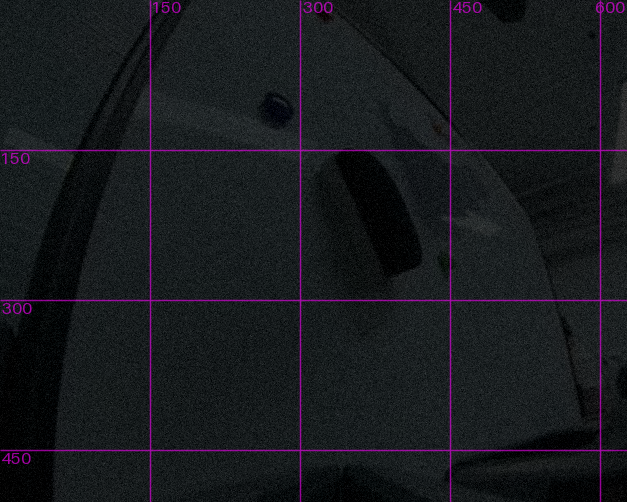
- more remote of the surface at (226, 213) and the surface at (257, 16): The surface at (257, 16)
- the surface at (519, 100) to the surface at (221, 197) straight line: 3268 millimetres
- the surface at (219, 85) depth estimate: 248 millimetres
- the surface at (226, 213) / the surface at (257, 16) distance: 267 millimetres
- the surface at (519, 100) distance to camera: 2568 millimetres
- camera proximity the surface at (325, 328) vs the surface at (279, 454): The surface at (279, 454)
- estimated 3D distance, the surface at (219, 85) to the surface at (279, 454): 258 millimetres
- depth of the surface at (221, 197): 206 millimetres
